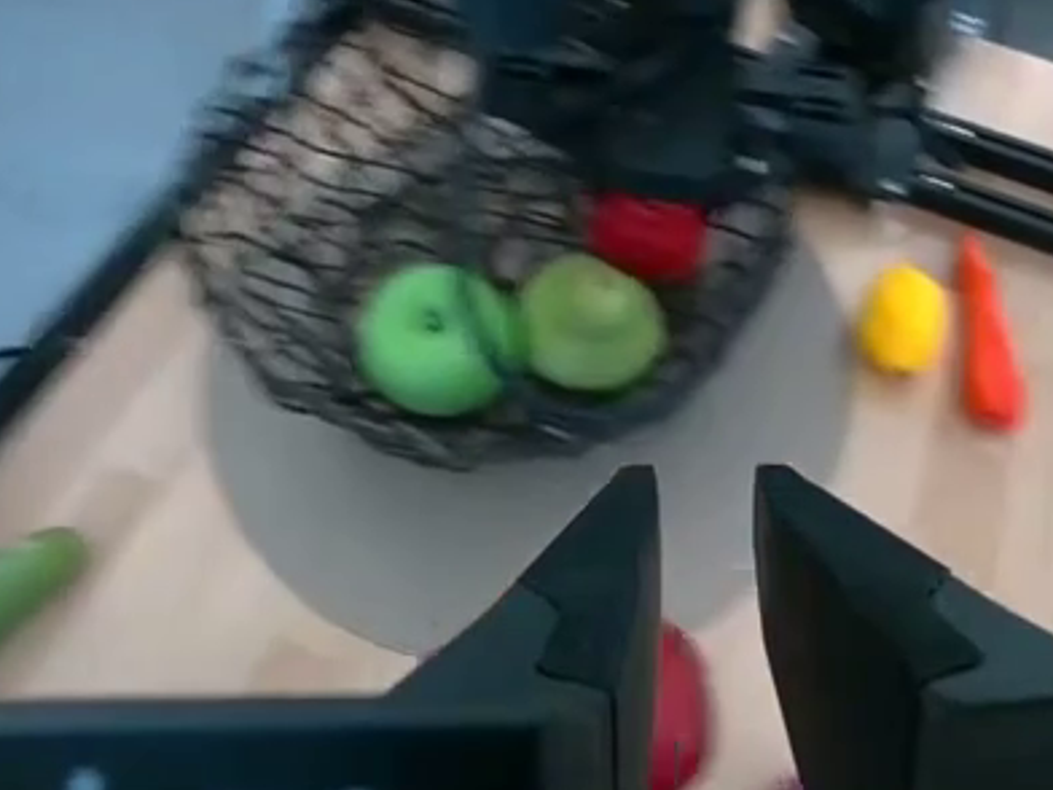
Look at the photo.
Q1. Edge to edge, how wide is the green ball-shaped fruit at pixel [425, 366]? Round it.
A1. 0.08 m.

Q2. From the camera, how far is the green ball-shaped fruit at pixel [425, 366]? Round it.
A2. 0.42 m.

